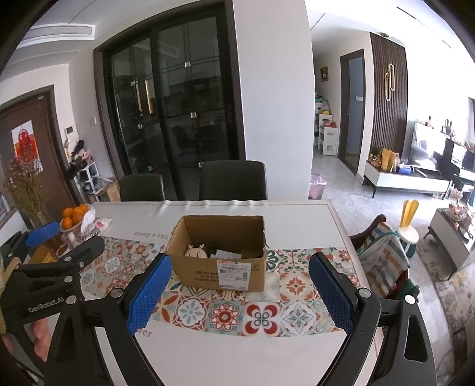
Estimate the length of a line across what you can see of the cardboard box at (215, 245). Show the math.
Real size ~ 20.4 cm
Edges: (215, 289), (216, 215)
Size in the image = sqrt((216 - 215)**2 + (289 - 215)**2) = 74 px
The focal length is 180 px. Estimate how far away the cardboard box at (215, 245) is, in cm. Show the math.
Distance from the camera = focal length * real size / size in the image = 180 * 20.4 / 74 = 49.6 cm
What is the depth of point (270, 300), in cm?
43.0
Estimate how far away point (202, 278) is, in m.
0.434
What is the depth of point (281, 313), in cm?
39.4
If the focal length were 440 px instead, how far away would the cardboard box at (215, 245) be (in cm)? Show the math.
Distance from the camera = focal length * real size / size in the image = 440 * 20.4 / 74 = 121.3 cm
